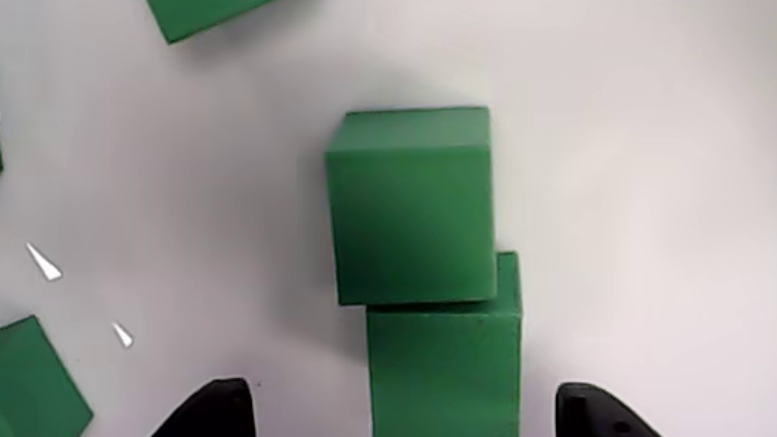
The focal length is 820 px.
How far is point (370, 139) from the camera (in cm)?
9.9
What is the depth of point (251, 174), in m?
0.115
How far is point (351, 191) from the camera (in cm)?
9.8
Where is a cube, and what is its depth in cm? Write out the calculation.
Pixel: (447, 365)
Endpoints: (369, 349), (519, 349)
Size in the image = 519 − 369 = 150 px
Actual size ≈ 2.0 cm
Depth = focal length × actual size ÷ size in the image = 820 × 2.0 ÷ 150 = 10.9 cm
